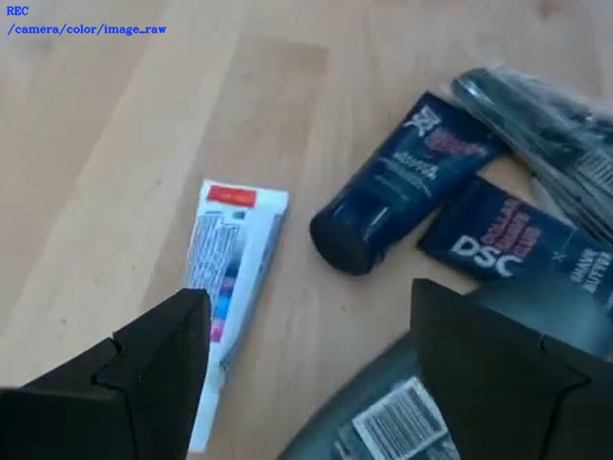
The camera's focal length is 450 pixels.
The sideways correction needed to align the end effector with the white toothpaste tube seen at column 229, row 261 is 24 mm to the left.
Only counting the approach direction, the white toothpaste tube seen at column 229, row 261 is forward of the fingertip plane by 49 mm.
